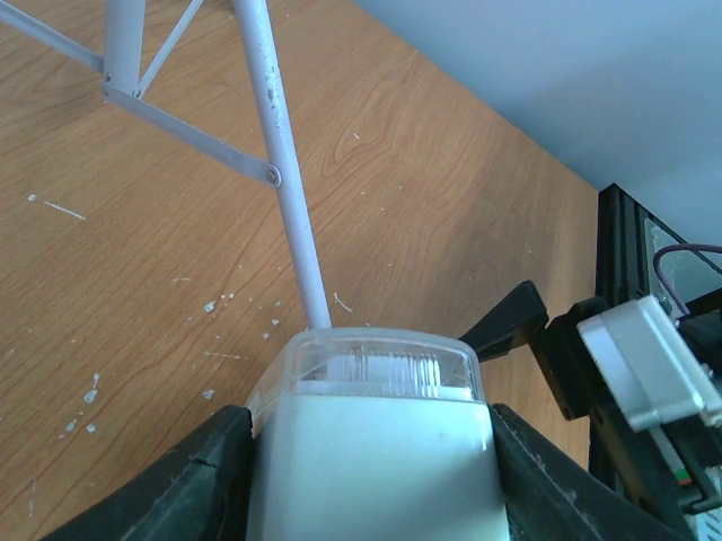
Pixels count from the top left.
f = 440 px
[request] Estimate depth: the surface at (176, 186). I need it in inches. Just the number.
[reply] 12.5
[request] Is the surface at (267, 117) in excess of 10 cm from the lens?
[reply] Yes
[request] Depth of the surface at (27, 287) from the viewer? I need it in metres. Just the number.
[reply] 0.240
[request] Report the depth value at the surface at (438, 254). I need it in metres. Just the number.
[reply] 0.408
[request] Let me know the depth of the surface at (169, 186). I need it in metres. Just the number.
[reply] 0.313
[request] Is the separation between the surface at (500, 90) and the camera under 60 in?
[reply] Yes
